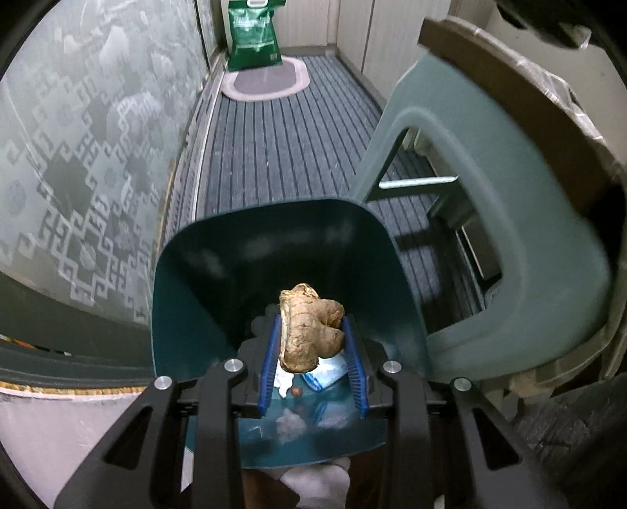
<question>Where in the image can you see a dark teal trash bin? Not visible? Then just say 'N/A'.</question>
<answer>column 195, row 297</answer>
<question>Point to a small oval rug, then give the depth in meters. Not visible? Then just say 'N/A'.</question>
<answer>column 266, row 80, 0.833m</answer>
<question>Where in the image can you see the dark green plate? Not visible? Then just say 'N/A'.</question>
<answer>N/A</answer>
